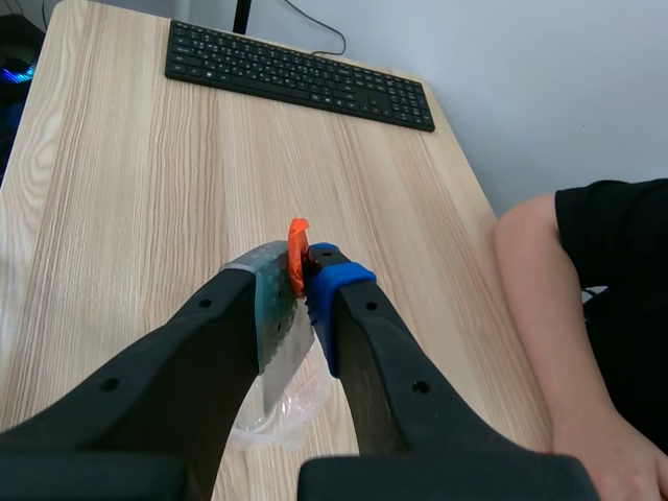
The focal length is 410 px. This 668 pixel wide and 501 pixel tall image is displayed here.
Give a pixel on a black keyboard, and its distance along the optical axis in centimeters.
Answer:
[297,73], 60.8 centimeters

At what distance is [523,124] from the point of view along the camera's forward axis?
28.37 inches

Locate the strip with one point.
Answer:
[280,346]

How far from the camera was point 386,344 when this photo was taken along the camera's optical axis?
0.077m

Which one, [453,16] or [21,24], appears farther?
[21,24]

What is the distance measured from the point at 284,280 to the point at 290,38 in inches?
33.24

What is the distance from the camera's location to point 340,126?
594 millimetres

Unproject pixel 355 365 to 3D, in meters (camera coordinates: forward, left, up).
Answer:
(0.088, -0.003, -0.025)

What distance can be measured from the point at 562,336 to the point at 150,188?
464mm

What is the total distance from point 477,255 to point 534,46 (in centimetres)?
36.9

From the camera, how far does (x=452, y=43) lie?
698mm

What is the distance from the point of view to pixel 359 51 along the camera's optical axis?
0.788 m

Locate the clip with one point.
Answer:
[297,256]

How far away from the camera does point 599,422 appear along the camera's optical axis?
1.254 feet

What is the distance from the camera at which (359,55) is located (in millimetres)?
793

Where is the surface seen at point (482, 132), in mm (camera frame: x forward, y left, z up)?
(761, -267, 217)

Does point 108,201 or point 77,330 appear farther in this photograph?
point 108,201

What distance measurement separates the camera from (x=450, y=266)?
51.1 cm

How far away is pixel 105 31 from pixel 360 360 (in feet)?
2.058

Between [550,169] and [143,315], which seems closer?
[143,315]
